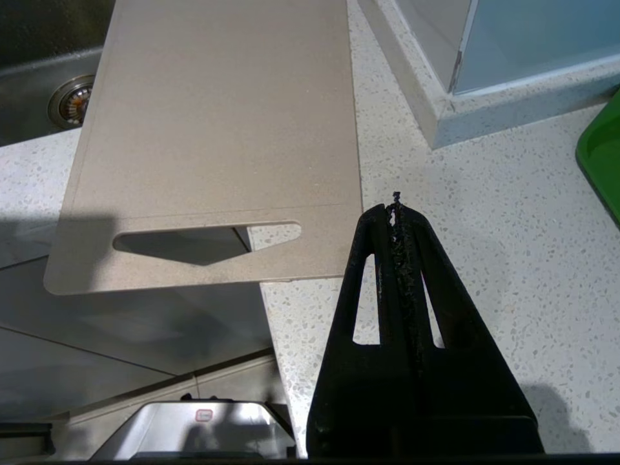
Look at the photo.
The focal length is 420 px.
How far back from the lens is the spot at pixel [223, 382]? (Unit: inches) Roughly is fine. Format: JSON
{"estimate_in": 44}

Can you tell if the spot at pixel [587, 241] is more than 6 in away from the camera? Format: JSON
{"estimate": true}

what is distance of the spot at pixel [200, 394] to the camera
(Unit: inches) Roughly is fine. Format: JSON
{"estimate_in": 43}

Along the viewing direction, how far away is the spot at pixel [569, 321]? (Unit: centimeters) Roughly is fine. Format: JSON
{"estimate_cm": 29}

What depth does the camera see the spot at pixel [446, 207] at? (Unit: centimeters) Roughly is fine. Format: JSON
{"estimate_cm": 34}

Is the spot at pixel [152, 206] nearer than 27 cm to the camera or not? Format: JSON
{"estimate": false}

